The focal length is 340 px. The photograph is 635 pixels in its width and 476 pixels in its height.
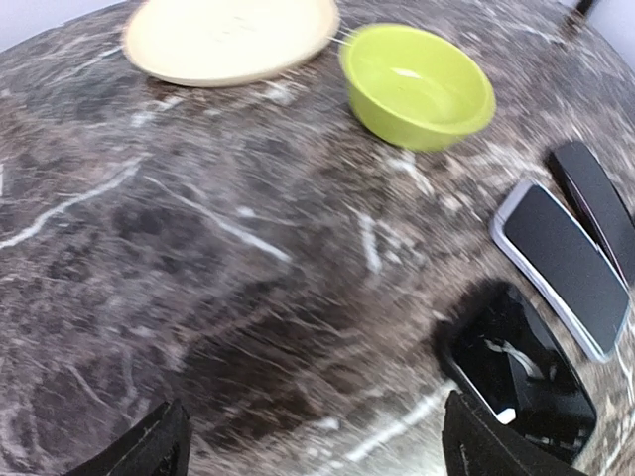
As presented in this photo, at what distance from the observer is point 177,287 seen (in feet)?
0.64

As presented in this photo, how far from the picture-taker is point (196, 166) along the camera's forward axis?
228mm

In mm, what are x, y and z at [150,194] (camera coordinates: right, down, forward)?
(-110, -31, 217)

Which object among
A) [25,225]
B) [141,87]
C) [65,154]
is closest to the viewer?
[25,225]

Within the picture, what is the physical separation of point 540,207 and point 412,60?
0.16 m

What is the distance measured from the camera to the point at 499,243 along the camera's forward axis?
0.705 ft

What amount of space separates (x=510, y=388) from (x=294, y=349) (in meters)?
0.14

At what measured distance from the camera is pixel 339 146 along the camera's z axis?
9.53 inches

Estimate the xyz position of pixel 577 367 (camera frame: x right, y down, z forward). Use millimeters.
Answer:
(204, 97, 190)

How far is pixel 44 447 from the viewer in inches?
5.74

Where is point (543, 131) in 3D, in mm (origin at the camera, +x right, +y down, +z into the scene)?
(234, -108, 274)

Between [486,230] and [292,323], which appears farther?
[486,230]

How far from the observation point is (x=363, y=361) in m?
0.19

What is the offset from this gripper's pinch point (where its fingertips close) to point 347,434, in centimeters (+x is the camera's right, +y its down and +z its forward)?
(1.9, 5.7, 7.8)

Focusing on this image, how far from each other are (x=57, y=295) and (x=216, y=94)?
19.6 centimetres

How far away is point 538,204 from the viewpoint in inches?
8.80

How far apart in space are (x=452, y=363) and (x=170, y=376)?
6.48 inches

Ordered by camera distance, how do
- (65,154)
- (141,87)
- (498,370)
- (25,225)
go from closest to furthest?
1. (498,370)
2. (25,225)
3. (65,154)
4. (141,87)

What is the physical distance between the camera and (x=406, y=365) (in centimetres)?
18.8

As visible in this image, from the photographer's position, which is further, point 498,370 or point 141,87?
point 141,87

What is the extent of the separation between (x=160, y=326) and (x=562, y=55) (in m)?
0.58

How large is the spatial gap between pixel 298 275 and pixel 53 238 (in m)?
0.18

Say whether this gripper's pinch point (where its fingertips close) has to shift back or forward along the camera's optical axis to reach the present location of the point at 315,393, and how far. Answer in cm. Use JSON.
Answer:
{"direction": "forward", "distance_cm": 8.7}

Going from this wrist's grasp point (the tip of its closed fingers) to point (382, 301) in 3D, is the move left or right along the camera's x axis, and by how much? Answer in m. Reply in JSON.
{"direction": "right", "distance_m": 0.042}

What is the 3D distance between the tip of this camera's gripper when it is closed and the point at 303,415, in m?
0.09

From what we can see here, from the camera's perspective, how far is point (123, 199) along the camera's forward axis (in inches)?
8.43

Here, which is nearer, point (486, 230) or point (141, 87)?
point (486, 230)
